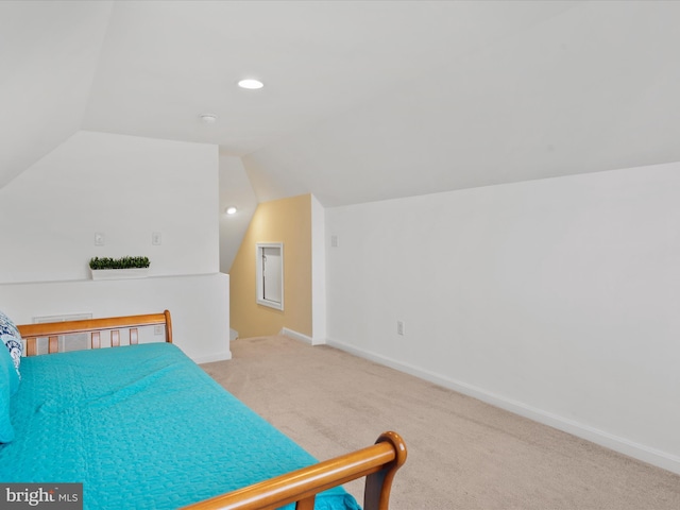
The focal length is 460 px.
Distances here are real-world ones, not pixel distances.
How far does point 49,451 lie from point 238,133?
3.24 metres

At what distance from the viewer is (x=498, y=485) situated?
2182mm

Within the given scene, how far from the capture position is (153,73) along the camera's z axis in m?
2.65

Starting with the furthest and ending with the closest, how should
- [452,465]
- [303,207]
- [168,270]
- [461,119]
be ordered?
1. [303,207]
2. [168,270]
3. [461,119]
4. [452,465]

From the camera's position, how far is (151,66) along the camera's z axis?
2541 mm

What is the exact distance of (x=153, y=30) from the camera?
2.11 m

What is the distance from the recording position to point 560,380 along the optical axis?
2.79m

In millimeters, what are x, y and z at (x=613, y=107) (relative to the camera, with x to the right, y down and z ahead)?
(1318, -709, 2207)

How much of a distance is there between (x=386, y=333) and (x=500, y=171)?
1863 millimetres

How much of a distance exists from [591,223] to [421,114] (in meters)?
1.24

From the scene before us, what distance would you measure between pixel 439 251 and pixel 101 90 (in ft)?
8.63

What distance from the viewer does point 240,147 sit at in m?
4.68

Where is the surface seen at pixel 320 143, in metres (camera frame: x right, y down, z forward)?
(-0.17, -0.98, 4.06)

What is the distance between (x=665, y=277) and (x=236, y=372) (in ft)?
10.4

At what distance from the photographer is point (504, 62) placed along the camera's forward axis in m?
2.32

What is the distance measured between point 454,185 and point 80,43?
8.26 ft

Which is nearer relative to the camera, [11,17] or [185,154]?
[11,17]

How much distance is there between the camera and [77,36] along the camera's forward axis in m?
1.81

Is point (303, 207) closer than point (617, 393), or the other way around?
point (617, 393)

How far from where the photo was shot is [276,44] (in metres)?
2.26

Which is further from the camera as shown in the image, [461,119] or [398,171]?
[398,171]

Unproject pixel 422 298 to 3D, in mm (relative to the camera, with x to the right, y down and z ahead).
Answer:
(688, 360, 3830)

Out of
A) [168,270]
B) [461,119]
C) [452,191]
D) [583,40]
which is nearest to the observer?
[583,40]
